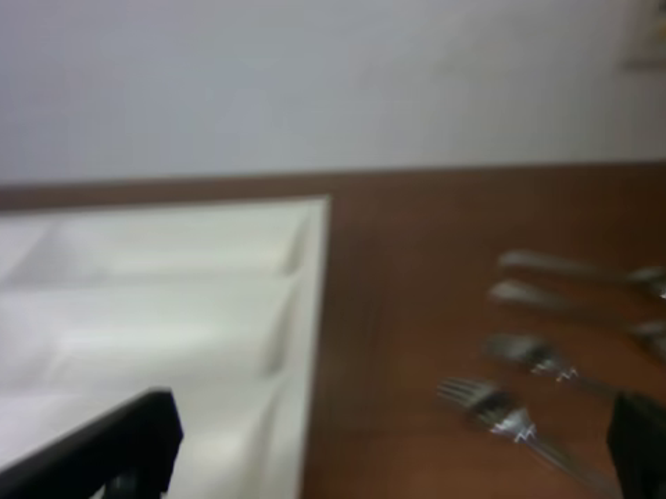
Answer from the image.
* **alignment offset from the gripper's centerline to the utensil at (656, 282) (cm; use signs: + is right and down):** [25.0, 13.2]
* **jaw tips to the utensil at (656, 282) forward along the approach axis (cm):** 29.9
